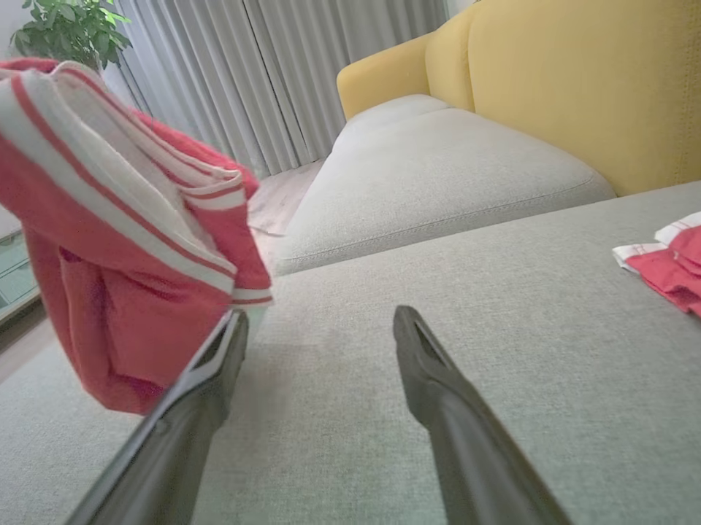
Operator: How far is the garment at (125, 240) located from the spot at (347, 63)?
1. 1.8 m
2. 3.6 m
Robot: 2
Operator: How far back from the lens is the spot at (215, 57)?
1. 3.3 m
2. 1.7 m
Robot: 1
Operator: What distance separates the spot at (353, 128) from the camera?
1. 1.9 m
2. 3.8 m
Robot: 1
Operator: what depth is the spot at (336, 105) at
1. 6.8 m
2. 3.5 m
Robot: 2
